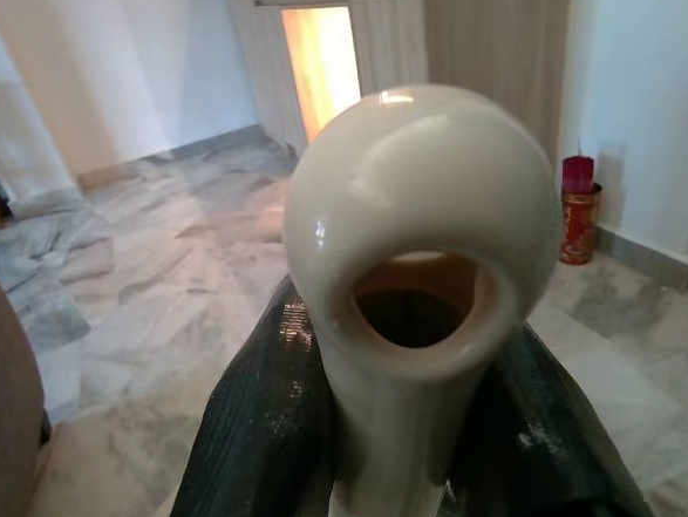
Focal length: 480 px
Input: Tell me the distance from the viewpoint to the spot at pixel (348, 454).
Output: Roughly 69 millimeters from the viewpoint.
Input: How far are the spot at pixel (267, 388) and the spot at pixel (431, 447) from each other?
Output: Roughly 24 millimeters.
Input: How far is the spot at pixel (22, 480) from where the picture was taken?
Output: Estimated at 853 millimeters.
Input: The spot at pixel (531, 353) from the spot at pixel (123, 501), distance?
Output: Close to 1094 millimeters.
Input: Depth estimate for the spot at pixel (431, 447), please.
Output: Roughly 65 millimeters from the viewpoint.
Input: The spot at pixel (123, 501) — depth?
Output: The spot at pixel (123, 501) sits about 944 millimeters away.
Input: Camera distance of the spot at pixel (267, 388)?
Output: 61 millimeters, roughly.
